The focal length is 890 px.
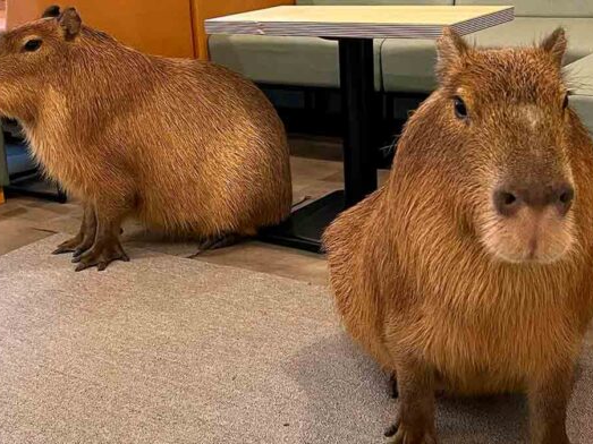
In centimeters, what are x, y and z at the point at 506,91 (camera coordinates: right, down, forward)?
(31, -19, 133)

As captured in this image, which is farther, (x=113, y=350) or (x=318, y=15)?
(x=318, y=15)

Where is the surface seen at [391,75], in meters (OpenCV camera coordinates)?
(0.37, -0.57, 3.43)

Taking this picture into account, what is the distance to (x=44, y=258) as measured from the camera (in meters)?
2.94

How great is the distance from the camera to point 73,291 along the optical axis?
265 cm

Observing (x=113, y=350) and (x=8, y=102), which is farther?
(x=8, y=102)

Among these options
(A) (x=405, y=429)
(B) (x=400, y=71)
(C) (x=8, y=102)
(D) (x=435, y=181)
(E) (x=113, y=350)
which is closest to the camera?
(D) (x=435, y=181)

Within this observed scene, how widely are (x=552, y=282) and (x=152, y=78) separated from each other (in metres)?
1.81

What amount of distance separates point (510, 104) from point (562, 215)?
19 cm

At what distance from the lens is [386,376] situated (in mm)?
2010

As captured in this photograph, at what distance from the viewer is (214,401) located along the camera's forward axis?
1989 mm

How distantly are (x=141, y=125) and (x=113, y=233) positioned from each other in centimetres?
36

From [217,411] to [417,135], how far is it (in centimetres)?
83

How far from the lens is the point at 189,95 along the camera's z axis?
294 centimetres

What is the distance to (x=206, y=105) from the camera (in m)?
2.94

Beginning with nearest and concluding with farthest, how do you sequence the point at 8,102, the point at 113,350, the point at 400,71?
the point at 113,350, the point at 8,102, the point at 400,71

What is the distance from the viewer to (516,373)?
154 cm

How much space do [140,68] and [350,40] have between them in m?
0.69

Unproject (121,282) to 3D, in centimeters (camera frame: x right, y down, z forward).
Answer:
(-53, 18, 271)

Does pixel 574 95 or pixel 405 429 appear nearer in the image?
pixel 405 429

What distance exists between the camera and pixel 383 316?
167 centimetres

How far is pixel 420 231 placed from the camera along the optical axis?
1462mm

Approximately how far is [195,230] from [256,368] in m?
0.94
